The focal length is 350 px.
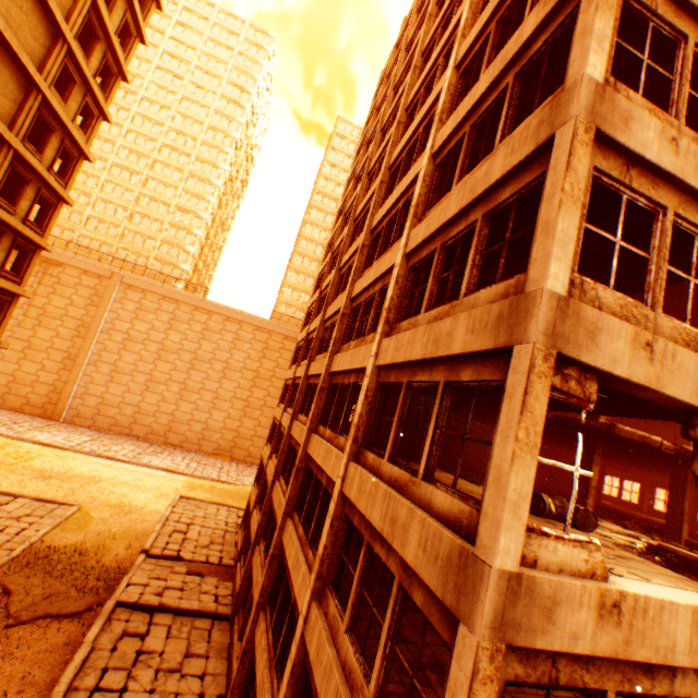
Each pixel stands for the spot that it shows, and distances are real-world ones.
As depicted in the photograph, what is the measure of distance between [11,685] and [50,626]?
258 centimetres

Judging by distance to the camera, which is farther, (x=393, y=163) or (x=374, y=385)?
(x=393, y=163)

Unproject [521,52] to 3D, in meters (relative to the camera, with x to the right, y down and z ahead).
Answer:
(3.25, -5.56, 6.55)

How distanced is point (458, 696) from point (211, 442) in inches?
1790

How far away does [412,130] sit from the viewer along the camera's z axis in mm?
12703

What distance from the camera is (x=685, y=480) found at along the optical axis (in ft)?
46.8

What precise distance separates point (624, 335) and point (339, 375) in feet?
28.7

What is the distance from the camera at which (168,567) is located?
1905cm

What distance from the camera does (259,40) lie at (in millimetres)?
60844

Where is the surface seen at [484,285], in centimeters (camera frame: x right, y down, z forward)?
(392, -184, 1007)

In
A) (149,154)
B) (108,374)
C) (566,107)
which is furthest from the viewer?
(149,154)

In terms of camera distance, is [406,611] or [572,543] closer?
[572,543]

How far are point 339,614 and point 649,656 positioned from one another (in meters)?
4.73

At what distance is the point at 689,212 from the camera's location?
500 centimetres

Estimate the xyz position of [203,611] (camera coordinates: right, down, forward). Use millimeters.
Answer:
(-6626, 11937, 15883)

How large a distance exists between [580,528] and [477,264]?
729 centimetres

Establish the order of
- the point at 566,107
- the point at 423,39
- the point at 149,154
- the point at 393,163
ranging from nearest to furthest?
1. the point at 566,107
2. the point at 393,163
3. the point at 423,39
4. the point at 149,154

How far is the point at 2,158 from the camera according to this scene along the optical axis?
15.5 metres

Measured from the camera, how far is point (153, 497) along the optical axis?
90.3ft

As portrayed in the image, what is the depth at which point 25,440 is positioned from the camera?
100 ft

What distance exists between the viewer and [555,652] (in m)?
3.68

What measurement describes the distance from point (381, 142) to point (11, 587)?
2787cm

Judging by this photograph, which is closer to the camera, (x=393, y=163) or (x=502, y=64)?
(x=502, y=64)
